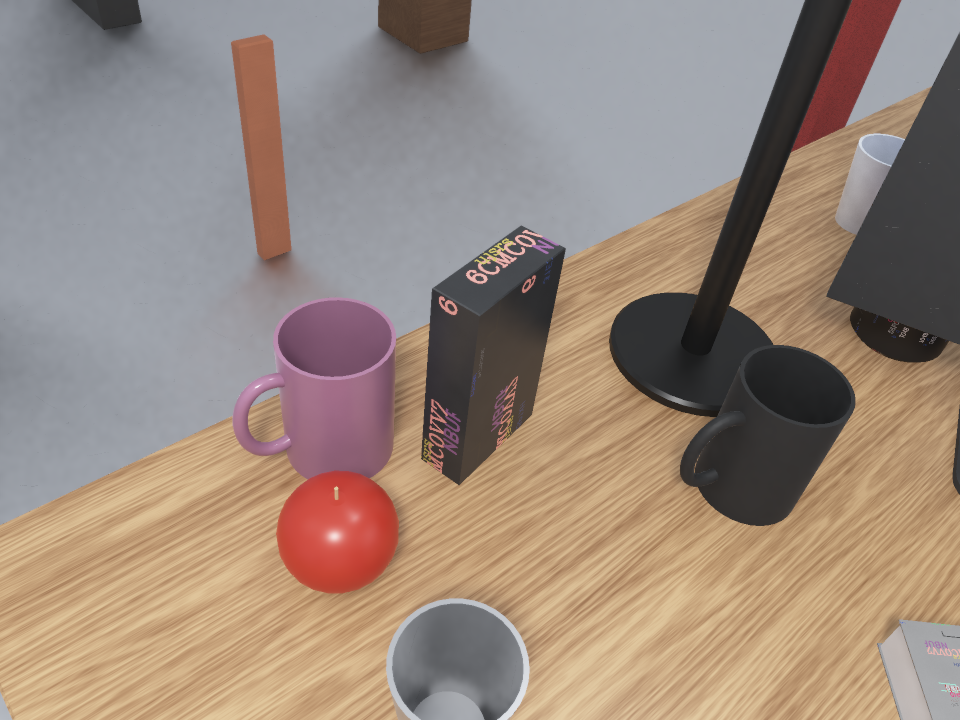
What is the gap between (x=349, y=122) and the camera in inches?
103.70

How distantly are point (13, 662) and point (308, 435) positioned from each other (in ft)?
0.715

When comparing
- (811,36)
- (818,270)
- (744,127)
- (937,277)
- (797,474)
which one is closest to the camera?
(811,36)

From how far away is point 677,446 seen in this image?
648 millimetres

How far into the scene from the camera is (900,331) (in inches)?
28.47

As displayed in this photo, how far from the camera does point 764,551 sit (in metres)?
0.584

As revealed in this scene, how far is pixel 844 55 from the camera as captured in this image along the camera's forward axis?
2.269 meters

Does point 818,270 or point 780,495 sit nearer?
point 780,495

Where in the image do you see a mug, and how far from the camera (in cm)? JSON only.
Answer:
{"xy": [765, 442], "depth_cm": 54.2}

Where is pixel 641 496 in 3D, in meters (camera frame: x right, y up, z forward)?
(0.122, -0.103, 0.609)

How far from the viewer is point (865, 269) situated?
638 millimetres

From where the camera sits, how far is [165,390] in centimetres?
173.7

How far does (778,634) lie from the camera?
0.537 metres

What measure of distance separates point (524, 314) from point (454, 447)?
11.2 centimetres

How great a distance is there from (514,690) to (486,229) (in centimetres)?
193.1

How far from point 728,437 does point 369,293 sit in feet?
5.069

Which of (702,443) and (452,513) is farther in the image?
(452,513)

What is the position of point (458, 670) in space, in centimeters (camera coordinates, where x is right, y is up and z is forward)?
(-1.3, -18.2, 47.2)
